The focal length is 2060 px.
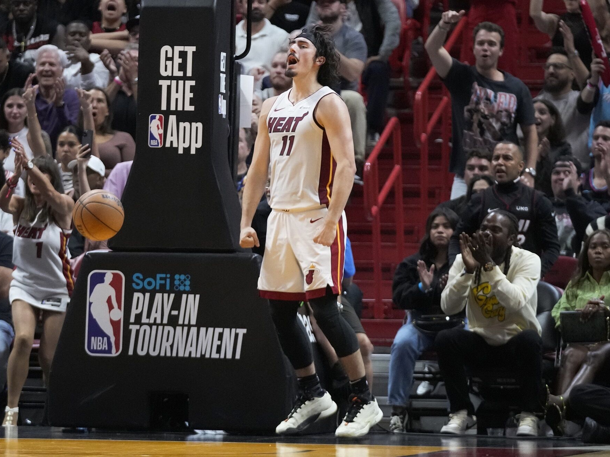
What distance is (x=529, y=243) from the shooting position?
15.7 m

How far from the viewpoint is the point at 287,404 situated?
12055 mm

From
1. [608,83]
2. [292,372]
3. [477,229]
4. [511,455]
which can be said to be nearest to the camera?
[511,455]

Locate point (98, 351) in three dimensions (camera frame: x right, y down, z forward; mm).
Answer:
(-1252, 747, 12523)

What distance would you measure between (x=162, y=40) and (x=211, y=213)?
1139mm

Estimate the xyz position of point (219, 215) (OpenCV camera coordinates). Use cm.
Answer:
(-51, -8, 1243)

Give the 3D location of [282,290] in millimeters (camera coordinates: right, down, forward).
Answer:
(-121, 341, 11368)

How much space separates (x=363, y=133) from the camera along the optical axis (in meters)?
20.0

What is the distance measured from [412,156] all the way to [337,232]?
11.7 metres

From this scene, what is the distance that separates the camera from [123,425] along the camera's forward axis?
12.4m

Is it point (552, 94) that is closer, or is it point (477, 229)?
point (477, 229)

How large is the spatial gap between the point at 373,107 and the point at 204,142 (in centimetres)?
901

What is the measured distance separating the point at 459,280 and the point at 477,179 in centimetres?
281

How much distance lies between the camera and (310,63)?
11734 mm

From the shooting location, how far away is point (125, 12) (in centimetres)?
2443

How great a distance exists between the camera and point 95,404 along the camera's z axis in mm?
12476

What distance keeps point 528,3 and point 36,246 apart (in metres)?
10.7

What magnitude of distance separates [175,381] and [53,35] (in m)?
12.8

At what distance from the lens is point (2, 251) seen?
16.7 m

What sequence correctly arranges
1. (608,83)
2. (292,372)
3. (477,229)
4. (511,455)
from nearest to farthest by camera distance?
(511,455) < (292,372) < (477,229) < (608,83)

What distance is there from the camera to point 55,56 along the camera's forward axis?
68.9ft

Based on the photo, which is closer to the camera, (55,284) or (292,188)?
(292,188)

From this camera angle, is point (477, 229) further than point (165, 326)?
Yes
